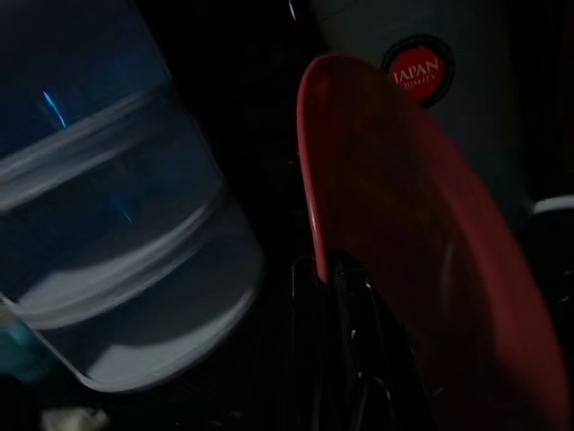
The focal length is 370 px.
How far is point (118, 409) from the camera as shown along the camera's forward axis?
32.3cm

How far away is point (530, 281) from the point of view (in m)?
0.187

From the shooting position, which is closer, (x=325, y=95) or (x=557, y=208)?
(x=325, y=95)

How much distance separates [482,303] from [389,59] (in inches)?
6.75

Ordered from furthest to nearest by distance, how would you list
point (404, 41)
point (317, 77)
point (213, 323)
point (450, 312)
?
point (213, 323), point (404, 41), point (450, 312), point (317, 77)

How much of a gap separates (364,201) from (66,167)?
223 millimetres

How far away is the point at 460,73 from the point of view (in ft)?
0.797

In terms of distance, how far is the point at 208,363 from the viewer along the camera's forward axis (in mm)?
328

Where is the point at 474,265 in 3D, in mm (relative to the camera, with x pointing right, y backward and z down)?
(100, -193, 27)

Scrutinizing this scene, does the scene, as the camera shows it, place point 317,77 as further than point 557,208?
No

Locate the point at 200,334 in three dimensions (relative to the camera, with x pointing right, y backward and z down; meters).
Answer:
(-0.082, -0.336, 0.111)

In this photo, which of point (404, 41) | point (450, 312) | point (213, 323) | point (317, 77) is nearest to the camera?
point (317, 77)

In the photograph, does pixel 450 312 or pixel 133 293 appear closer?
pixel 450 312

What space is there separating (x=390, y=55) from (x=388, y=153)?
0.107 meters

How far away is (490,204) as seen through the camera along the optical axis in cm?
20.1

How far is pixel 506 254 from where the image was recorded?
194 mm

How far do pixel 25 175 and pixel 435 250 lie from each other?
273mm

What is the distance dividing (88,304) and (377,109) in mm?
281

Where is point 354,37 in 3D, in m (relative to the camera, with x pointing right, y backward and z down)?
(0.048, -0.263, -0.130)

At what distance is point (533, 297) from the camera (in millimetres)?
183

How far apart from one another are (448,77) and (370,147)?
0.118m

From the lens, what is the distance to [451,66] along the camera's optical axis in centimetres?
24.2

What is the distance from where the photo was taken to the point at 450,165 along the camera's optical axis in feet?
0.657
